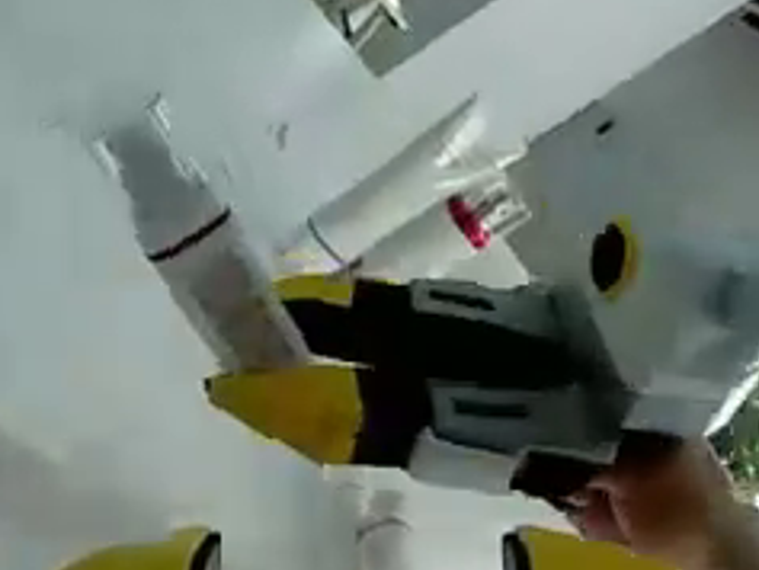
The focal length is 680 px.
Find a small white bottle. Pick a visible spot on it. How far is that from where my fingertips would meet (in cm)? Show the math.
Where the fingertips would meet: at (339, 485), depth ≈ 12.4 cm
Small white bottle: at (219, 280), depth ≈ 19.5 cm
Forward = object depth - fingertip depth = 19.5 - 12.4 = 7.1 cm
Right of the fingertips ≈ -3.6 cm
Down from the fingertips ≈ -3.4 cm
Straight-line distance = √(forward² + right² + down²) = √(7.1² + (-3.6)² + (-3.4)²) = 8.7 cm
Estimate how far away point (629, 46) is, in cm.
281.7
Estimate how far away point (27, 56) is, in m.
0.34
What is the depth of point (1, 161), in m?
0.28
